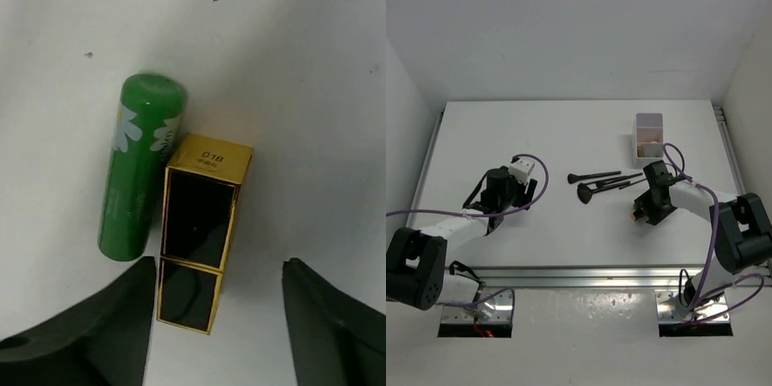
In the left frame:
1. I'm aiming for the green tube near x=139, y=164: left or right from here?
Left
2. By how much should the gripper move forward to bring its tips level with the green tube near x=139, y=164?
9 mm
